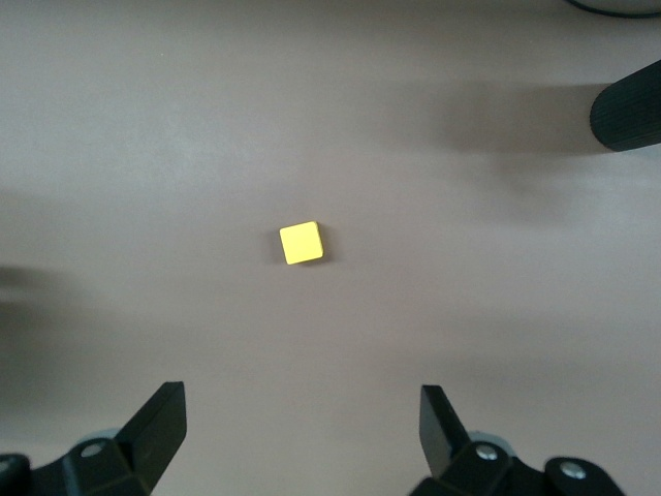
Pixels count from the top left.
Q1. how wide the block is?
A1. About 2.1 inches across.

